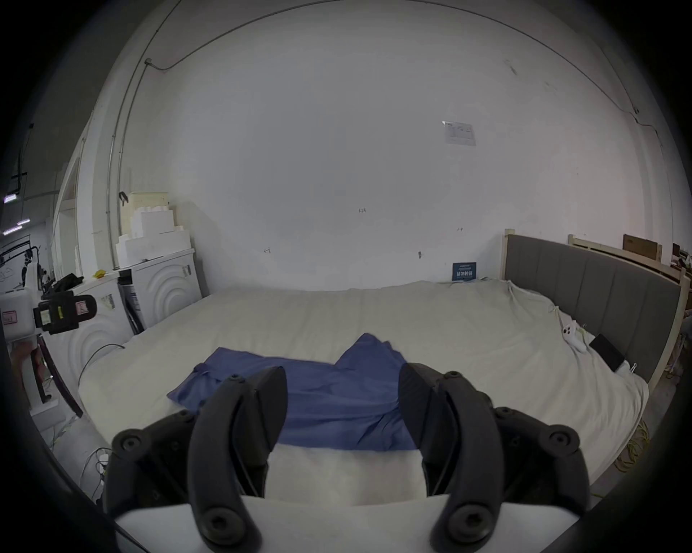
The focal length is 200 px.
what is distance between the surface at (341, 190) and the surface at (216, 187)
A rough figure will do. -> 37 inches
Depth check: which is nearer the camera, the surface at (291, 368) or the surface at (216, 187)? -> the surface at (291, 368)
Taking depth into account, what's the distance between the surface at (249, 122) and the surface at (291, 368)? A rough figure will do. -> 60 inches
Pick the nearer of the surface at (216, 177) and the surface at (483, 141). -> the surface at (483, 141)
